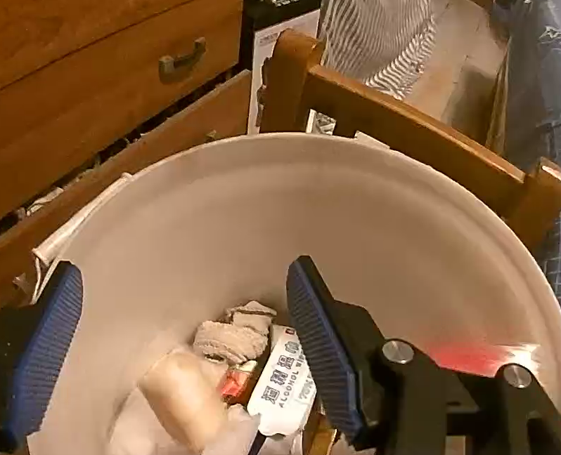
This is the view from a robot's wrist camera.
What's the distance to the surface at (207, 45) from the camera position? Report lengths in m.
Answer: 0.681 metres.
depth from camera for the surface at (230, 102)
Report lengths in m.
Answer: 0.809 metres.
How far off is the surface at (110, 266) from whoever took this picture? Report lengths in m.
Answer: 0.198 metres.
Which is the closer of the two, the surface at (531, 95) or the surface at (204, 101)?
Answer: The surface at (531, 95).
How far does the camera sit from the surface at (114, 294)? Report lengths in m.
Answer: 0.212 metres.
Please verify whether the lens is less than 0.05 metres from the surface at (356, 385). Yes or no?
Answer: No.
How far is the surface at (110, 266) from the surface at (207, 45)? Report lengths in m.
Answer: 0.586 metres.
